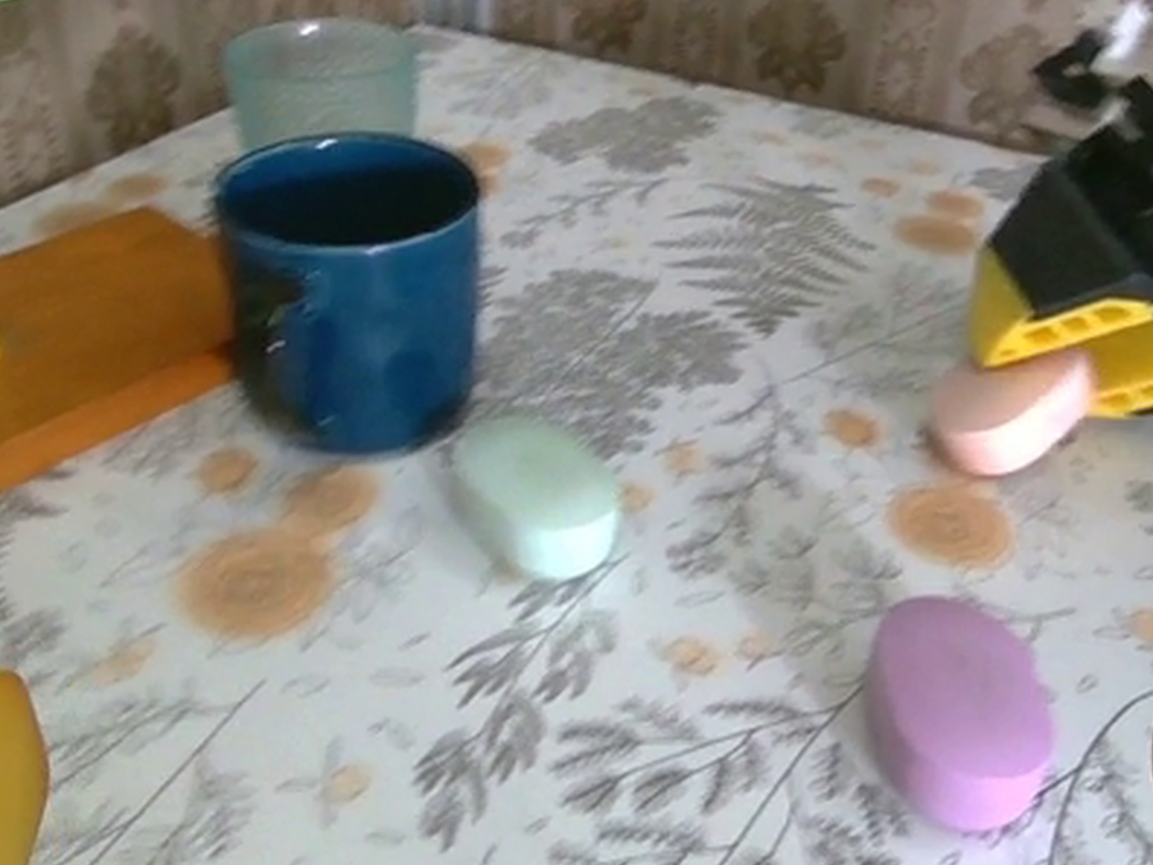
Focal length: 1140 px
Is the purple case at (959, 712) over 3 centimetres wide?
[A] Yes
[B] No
A
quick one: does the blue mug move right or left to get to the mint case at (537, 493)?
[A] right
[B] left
A
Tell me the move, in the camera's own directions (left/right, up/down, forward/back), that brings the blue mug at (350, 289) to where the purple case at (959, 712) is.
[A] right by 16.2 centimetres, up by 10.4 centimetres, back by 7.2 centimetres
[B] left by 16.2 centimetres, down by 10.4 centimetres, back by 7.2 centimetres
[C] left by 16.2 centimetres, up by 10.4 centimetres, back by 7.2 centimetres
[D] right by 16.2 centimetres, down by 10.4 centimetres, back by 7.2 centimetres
D
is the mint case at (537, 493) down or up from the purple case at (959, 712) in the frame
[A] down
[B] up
B
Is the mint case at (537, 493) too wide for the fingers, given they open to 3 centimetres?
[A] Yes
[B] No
A
